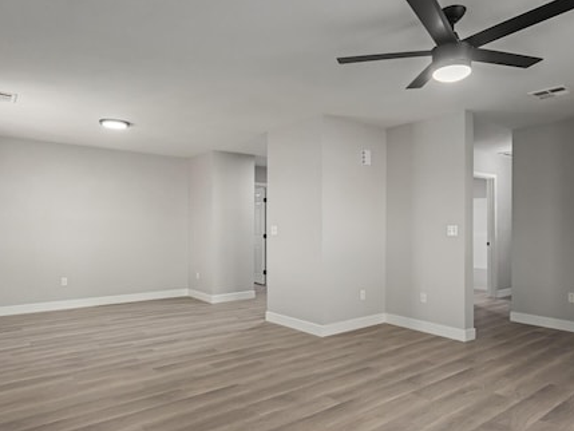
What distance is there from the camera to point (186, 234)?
7829 millimetres

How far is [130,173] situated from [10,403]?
4.68 meters

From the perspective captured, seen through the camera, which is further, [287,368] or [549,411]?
[287,368]

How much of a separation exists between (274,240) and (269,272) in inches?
16.9

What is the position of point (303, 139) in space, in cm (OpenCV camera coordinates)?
(19, -89, 511)

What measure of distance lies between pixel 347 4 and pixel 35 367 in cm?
385

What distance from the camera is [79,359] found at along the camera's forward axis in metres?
4.07

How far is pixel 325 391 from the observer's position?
10.6 feet

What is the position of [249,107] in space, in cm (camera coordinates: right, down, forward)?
(-39, -113, 457)

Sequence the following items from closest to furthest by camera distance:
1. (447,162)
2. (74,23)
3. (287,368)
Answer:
(74,23) < (287,368) < (447,162)

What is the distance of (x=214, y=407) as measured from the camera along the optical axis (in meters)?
2.95

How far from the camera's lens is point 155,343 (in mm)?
4611

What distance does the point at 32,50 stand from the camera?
312 centimetres

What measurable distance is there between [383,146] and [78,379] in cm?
419

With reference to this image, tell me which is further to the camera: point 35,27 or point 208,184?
point 208,184

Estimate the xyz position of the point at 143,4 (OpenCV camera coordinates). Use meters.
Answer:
(-0.81, -1.20, 2.48)

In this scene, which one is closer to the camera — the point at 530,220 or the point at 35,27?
the point at 35,27

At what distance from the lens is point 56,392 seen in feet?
10.6

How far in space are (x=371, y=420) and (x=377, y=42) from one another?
8.13ft

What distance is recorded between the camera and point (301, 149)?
16.8 feet

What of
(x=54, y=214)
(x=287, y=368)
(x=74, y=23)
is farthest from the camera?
(x=54, y=214)

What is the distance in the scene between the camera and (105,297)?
6.91m

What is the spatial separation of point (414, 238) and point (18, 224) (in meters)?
5.44
